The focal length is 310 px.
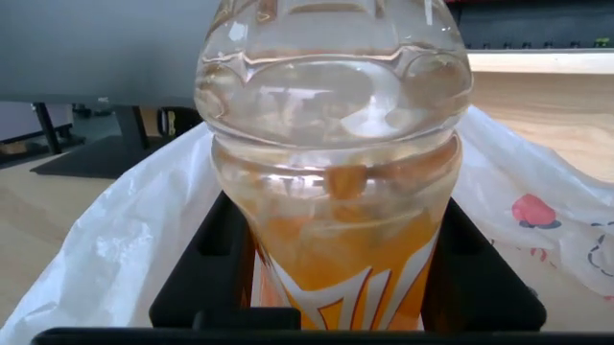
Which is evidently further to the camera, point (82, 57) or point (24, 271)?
point (82, 57)

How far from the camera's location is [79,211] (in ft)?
1.356

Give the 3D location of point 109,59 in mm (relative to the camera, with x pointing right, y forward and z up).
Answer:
(-324, 515, 186)

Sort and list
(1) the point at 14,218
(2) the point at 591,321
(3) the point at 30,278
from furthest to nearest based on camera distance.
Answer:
(1) the point at 14,218 > (3) the point at 30,278 > (2) the point at 591,321

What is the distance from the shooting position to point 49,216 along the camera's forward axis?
0.405 metres

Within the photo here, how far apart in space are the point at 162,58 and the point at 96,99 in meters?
0.149

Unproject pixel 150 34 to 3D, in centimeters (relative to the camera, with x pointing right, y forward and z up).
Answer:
(-24.6, 49.3, 21.7)

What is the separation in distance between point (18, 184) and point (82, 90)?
180 mm

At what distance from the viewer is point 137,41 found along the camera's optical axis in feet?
1.637

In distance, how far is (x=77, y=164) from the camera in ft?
1.789

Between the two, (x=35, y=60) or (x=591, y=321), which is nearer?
(x=591, y=321)

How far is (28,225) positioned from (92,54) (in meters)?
0.294

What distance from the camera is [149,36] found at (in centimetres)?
49.4

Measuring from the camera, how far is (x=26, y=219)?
39.7 centimetres

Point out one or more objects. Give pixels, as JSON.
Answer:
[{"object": "bag", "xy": [106, 268]}, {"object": "bottle", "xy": [336, 182]}]

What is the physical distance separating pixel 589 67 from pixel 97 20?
638 millimetres

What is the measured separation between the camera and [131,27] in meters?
0.495

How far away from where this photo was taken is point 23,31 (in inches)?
20.55
